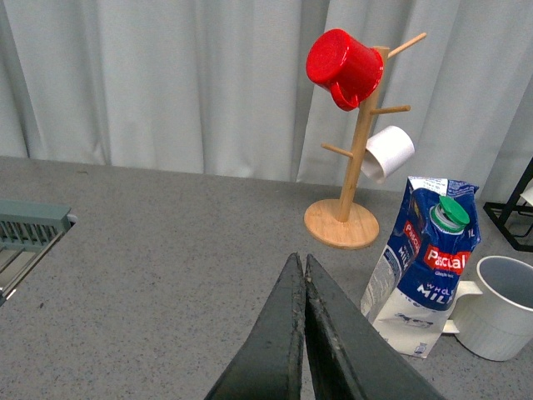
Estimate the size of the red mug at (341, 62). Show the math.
True size: about 9.1 cm
Endpoints: (317, 39), (371, 91)
Size in pixels = sqrt((371 - 317)^2 + (91 - 39)^2) = 75 px
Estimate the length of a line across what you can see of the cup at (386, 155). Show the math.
True size: about 6.3 cm
Endpoints: (371, 138), (398, 168)
Size in pixels = sqrt((398 - 371)^2 + (168 - 138)^2) = 40 px
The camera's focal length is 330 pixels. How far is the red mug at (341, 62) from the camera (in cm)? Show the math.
Depth = focal length * true size / size in pixels = 330 * 9.1 / 75 = 40.0 cm
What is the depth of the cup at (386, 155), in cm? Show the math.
Depth = focal length * true size / size in pixels = 330 * 6.3 / 40 = 52.0 cm
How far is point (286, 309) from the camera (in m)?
0.074
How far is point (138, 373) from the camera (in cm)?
34.8
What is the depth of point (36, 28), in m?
0.574
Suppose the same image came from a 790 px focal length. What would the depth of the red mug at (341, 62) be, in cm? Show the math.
Depth = focal length * true size / size in pixels = 790 * 9.1 / 75 = 95.9 cm
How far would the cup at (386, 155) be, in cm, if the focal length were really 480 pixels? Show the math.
Depth = focal length * true size / size in pixels = 480 * 6.3 / 40 = 75.6 cm
